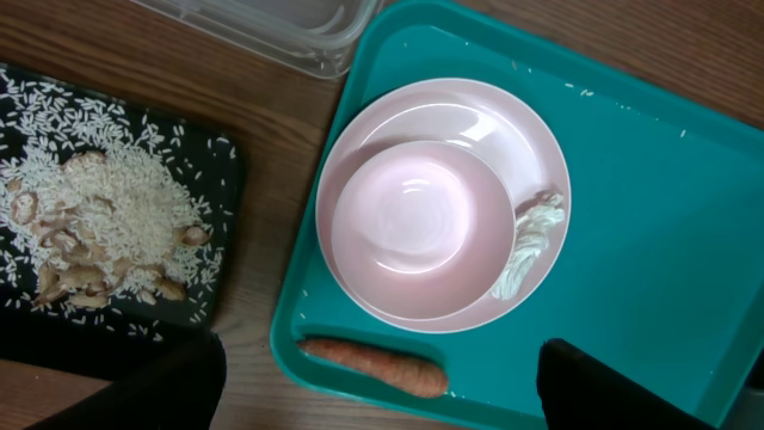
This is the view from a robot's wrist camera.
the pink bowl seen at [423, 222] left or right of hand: right
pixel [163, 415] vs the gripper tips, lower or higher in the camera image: lower
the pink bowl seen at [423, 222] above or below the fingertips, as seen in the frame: above
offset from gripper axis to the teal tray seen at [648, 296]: 23.0cm right and 13.7cm down
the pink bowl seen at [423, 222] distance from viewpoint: 29.1cm
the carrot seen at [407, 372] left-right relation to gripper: right
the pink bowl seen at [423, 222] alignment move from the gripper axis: 3.0cm right and 6.0cm down
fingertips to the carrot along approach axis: 14.7cm
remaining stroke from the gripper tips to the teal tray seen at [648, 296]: 19.8cm
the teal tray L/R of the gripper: right
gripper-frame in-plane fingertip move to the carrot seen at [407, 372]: 2.0cm right and 17.0cm down
